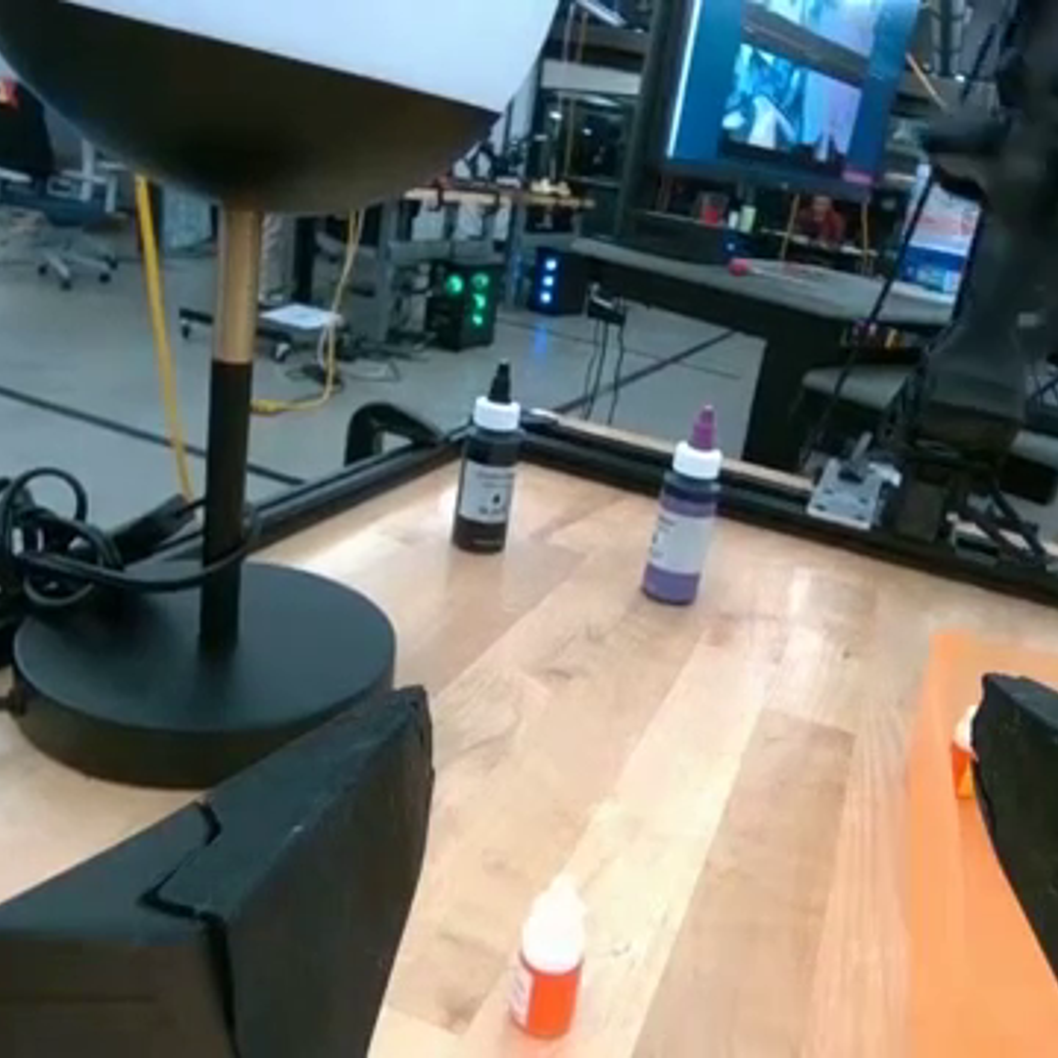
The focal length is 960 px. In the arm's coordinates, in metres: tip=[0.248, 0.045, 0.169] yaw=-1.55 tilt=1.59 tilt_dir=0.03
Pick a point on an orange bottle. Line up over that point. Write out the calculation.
Orange bottle: at (548, 965)
Going straight down, the gripper lands: below the image
Gap right in the image ≈ 0.002 m
Gap up in the image ≈ 0.121 m
Image right, in the arm's axes = (cos(yaw), sin(yaw)) = (cos(-1.55), sin(-1.55)) = (0.021, -1.000)
Image up, in the arm's axes = (-sin(yaw), cos(yaw)) = (1.000, 0.021)
Move = gap right × image right + gap up × image up = 0.002 × (0.021, -1.000) + 0.121 × (1.000, 0.021) = (0.121, 0.001) m
New position = tip + move = (0.248, 0.045) + (0.121, 0.001) = (0.369, 0.046) m
Distance to move = √(0.121² + 0.001²) = 0.121 m
Lined up to begin with (within 0.02 m)? 0.121 ≥ 0.02, so no
